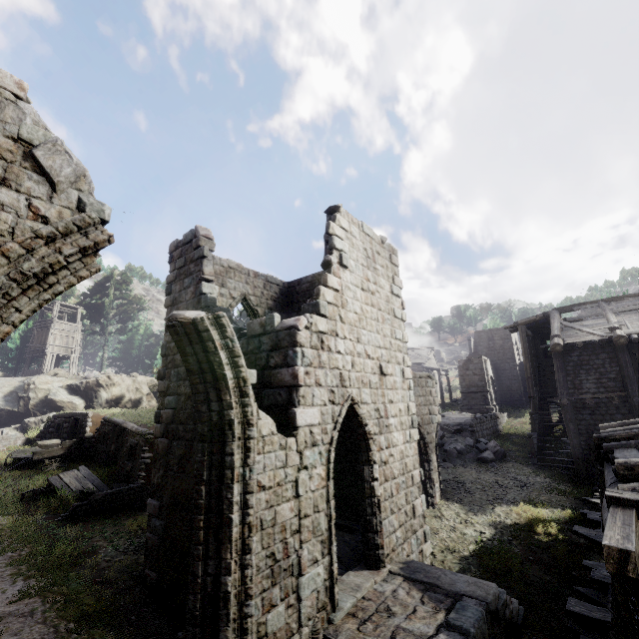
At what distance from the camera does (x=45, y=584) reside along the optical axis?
8.35 m

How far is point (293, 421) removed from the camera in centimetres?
646

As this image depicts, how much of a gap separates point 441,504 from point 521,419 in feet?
76.7

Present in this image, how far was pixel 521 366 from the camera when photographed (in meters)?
39.1

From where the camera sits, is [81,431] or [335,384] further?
[81,431]

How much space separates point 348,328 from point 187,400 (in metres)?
5.02

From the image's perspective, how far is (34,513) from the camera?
12570 mm

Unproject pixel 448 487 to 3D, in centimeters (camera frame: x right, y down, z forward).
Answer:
(618, 805, 1528)

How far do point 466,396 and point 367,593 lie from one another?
3141 cm

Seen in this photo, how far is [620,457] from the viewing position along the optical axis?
22.4ft

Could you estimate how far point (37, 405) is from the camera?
28453 millimetres

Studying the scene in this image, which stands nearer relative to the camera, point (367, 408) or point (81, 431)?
point (367, 408)

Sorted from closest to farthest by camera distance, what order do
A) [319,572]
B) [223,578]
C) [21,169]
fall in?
[21,169] < [223,578] < [319,572]

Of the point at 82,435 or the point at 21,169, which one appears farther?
the point at 82,435

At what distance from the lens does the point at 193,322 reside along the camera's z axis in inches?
201

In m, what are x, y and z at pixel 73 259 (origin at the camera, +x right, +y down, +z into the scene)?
(-3.01, -0.74, 3.90)

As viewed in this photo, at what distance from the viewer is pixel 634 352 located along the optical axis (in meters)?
15.7

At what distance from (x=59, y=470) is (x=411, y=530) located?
19216 mm

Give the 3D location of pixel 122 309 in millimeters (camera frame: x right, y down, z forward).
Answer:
(-28313, -1505, 45875)

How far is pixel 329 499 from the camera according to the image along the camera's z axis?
22.0ft

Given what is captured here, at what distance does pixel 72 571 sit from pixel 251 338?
879cm

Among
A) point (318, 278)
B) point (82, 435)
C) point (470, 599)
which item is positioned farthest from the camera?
point (82, 435)

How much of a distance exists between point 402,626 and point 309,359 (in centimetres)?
524
